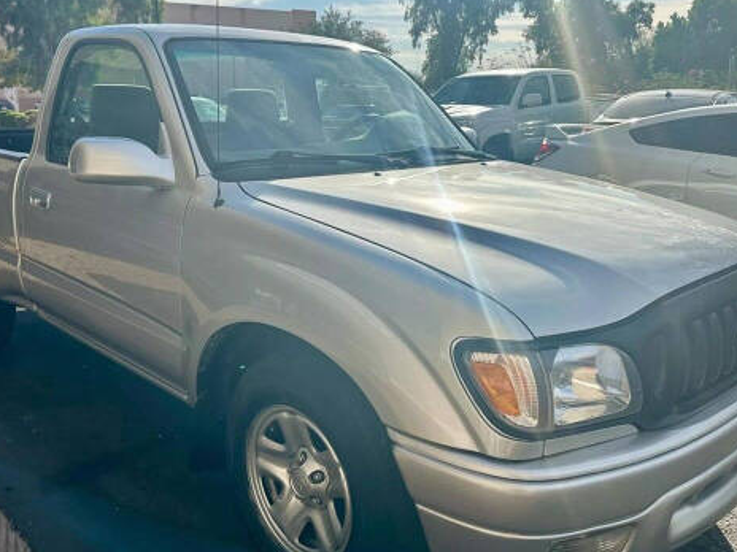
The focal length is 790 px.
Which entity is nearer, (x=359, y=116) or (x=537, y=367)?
(x=537, y=367)

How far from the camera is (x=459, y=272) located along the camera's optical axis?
2201mm

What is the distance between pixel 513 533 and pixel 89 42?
296 centimetres

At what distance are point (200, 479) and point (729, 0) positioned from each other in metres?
20.3

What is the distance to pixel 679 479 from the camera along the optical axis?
2.21 metres

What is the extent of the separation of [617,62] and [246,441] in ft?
164

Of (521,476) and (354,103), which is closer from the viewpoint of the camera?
(521,476)

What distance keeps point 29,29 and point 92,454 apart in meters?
36.8

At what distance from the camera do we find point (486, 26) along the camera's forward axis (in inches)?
1310

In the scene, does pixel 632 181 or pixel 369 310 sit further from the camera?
pixel 632 181

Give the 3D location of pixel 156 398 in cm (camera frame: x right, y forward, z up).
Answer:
(-120, 444, -70)

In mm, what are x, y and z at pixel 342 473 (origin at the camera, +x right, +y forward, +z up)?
(-78, 2344, -584)

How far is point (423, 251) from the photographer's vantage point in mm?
2319

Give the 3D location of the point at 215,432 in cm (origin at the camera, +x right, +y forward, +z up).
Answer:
(-60, 308, -61)

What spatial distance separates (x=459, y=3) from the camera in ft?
108

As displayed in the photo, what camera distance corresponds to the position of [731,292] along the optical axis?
8.37 feet

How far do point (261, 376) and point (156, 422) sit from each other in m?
1.78

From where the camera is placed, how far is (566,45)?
42664 mm

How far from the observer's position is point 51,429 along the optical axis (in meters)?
3.98

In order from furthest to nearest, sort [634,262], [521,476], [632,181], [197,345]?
[632,181] > [197,345] > [634,262] > [521,476]

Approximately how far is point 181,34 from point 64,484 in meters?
2.03

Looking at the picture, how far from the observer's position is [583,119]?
1429 centimetres

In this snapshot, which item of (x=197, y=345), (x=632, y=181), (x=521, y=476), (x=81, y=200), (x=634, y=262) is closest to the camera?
(x=521, y=476)
